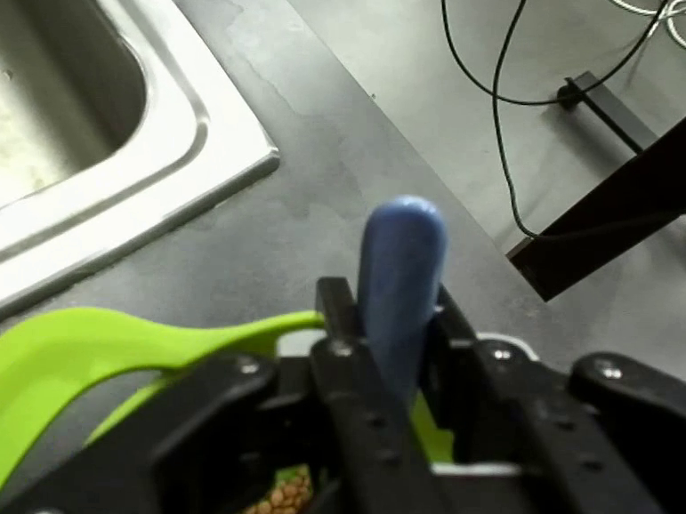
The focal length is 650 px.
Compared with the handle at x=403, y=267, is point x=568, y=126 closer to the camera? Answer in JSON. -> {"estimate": false}
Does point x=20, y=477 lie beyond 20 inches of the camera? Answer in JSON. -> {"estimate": false}
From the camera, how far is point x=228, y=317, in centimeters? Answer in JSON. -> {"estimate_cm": 27.3}
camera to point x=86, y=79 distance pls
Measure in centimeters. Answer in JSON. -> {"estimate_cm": 39.2}
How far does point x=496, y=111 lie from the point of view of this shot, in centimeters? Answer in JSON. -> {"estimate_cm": 158.7}
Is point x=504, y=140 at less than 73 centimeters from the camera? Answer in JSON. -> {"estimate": false}
